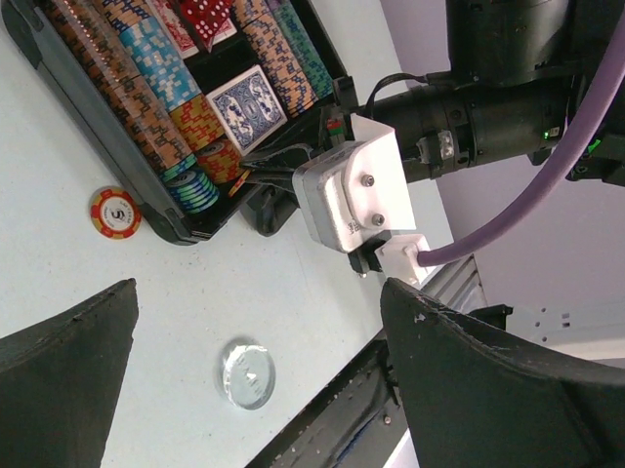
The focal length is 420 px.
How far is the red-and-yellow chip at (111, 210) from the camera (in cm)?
31.3
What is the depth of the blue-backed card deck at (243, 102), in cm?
40.1
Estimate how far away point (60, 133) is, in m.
0.306
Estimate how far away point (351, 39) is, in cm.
64.0
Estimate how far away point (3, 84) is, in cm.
28.4
